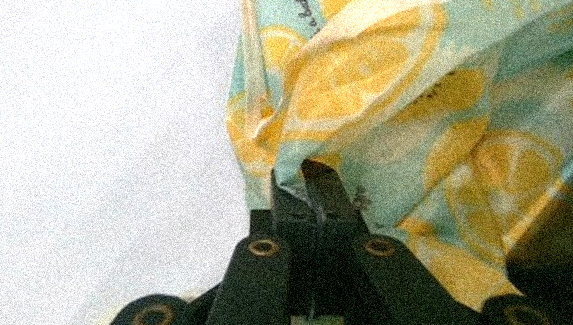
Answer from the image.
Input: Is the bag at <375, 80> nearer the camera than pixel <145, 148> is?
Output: Yes.
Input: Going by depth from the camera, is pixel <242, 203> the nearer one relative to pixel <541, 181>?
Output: No.
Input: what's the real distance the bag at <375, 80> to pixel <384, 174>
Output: About 3.0 cm.
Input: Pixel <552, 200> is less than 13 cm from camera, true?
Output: Yes.
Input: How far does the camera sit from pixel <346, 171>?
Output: About 11.1 cm.
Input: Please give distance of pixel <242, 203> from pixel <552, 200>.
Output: About 10.0 cm.
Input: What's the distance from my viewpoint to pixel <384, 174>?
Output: About 10.7 cm.
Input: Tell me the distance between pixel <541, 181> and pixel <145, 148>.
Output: About 14.6 cm.
